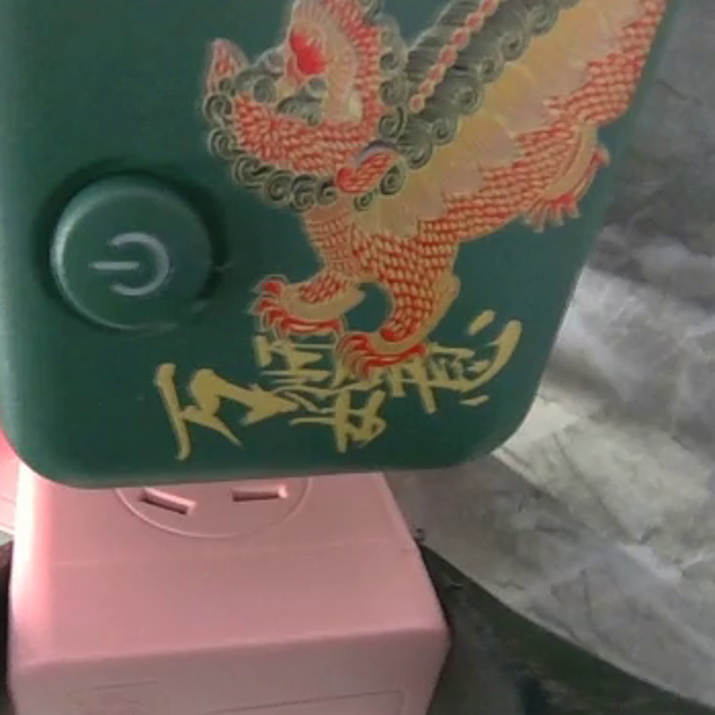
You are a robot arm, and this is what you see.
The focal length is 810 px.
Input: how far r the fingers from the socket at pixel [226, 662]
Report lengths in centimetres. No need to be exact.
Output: 5
